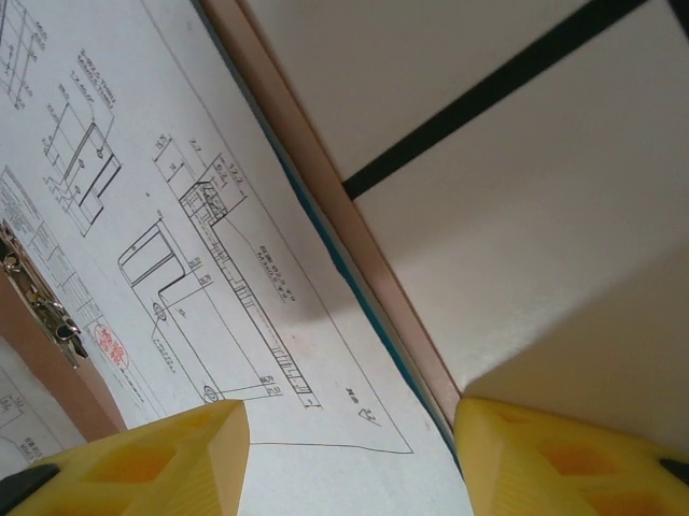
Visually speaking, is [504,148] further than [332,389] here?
No

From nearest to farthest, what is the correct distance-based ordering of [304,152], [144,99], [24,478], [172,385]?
[24,478], [304,152], [144,99], [172,385]

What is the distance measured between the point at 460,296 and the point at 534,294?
0.52 inches

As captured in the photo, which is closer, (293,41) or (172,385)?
(293,41)

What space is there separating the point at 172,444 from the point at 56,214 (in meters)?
0.145

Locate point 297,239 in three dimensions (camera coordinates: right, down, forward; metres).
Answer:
(-0.010, -0.005, 0.096)

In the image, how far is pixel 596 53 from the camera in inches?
2.05

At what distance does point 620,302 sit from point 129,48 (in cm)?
11.7

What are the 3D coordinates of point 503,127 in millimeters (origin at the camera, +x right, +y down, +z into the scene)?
(23, -20, 62)

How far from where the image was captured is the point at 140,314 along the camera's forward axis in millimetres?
165

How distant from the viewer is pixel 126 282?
0.160 metres

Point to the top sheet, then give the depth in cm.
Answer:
[215,270], 12.1 cm

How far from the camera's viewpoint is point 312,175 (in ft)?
0.284

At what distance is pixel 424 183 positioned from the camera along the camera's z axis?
7.3 cm

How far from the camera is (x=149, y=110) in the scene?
10.8 centimetres

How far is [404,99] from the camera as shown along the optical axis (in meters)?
0.069

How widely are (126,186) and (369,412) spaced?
9.9cm

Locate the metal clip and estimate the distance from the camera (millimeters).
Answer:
[42, 290], 229 millimeters

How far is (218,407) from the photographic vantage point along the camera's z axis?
0.084 metres
